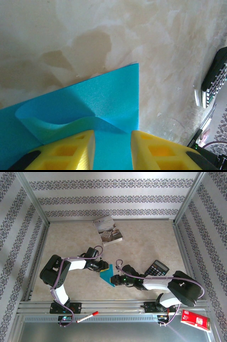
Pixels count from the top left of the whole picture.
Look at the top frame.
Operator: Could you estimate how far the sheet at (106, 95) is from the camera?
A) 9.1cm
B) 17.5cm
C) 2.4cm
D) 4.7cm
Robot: A
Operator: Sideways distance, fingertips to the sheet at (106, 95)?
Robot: left 0.4cm
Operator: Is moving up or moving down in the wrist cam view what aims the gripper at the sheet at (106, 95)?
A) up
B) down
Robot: A
